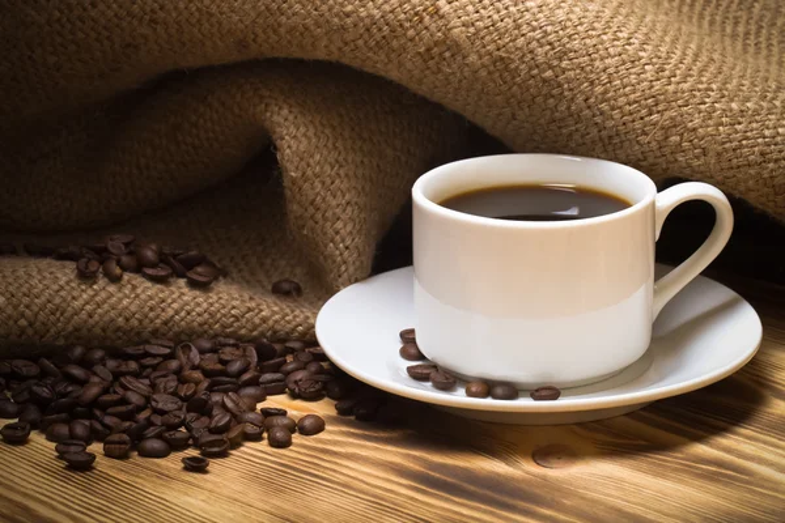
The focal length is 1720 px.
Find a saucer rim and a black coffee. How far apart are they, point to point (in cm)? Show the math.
Saucer rim: pixel (527, 402), depth ≈ 53.5 cm
Black coffee: pixel (537, 203), depth ≈ 59.1 cm
Offset across the image ≈ 6.4 cm
Depth offset = 59.1 − 53.5 = 5.6 cm
Straight-line distance = √(offset across the image² + depth offset²) = √(6.4² + 5.6²) = 8.5 cm
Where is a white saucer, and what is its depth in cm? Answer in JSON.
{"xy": [662, 371], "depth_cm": 57.4}
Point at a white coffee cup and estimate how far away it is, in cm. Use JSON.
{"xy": [546, 272], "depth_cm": 54.1}
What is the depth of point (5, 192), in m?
0.675
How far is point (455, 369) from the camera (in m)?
0.565
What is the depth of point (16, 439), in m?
0.557
